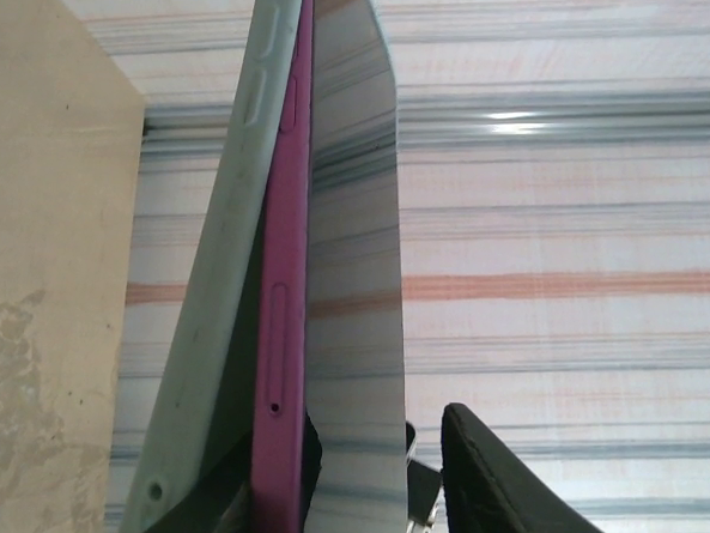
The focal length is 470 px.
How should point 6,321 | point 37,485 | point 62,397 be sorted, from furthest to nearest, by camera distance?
point 62,397 → point 37,485 → point 6,321

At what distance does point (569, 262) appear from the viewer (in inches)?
26.55

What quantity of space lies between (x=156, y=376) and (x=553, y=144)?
68.2cm

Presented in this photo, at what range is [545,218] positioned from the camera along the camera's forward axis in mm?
690

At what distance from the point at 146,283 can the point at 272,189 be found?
26.63 inches

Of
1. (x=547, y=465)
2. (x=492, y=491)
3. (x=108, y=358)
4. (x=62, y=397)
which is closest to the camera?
(x=492, y=491)

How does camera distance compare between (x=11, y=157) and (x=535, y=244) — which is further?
(x=535, y=244)

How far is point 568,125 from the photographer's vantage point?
0.701m

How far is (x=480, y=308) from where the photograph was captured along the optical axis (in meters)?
0.664

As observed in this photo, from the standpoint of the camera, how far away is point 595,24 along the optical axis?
0.538 m

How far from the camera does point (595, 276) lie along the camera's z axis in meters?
0.669

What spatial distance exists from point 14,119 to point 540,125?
0.659 m

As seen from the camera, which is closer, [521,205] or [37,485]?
[37,485]

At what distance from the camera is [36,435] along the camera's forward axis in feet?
1.463

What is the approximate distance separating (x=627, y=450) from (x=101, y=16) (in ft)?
2.768

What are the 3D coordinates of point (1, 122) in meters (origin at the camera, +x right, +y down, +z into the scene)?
(-0.314, -0.128, 0.413)

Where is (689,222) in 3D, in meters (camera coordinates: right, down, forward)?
(0.495, -0.065, 0.681)

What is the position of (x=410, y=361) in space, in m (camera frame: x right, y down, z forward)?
(0.077, 0.132, 0.652)

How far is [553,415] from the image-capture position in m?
0.630

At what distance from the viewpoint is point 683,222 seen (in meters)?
0.681

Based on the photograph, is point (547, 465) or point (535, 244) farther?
point (535, 244)

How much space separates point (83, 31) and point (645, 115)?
766mm

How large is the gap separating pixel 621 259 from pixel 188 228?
642 mm
